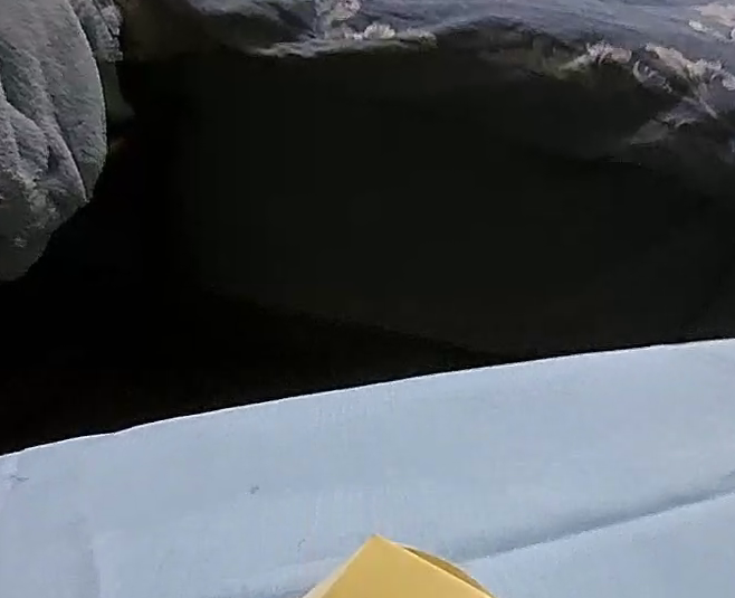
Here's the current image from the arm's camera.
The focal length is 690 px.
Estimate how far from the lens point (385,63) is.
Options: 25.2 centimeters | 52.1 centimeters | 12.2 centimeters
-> 52.1 centimeters
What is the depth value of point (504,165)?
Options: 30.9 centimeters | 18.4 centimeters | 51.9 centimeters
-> 51.9 centimeters
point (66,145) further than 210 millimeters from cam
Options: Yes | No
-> Yes
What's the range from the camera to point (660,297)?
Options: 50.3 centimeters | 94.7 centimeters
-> 50.3 centimeters
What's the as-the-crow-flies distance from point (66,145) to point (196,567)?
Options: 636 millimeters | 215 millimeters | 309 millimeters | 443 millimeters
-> 443 millimeters
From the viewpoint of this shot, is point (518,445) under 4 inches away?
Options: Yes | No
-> No
